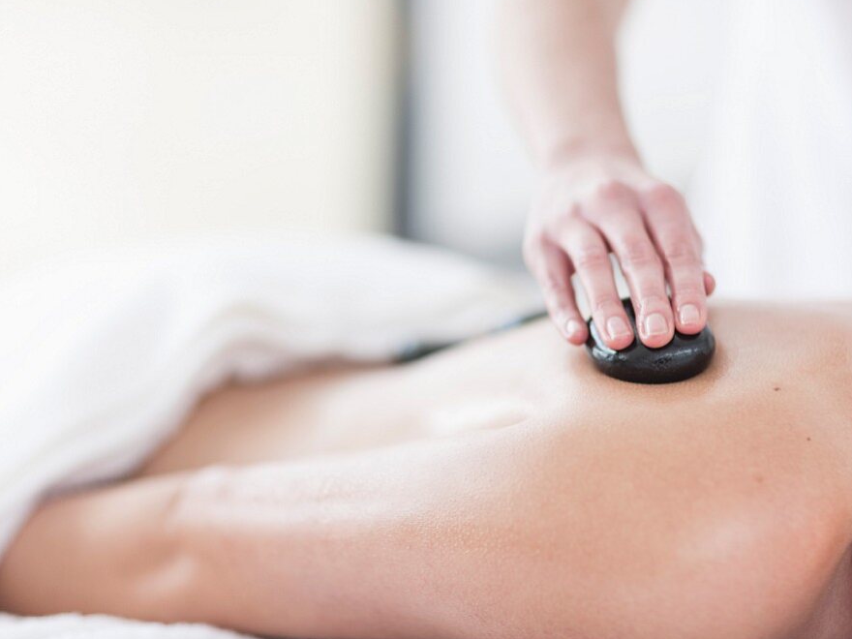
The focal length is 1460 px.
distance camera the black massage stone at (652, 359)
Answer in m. It's about 0.841 m away.
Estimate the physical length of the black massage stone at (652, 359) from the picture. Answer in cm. Roughly 7.2 cm at its longest.
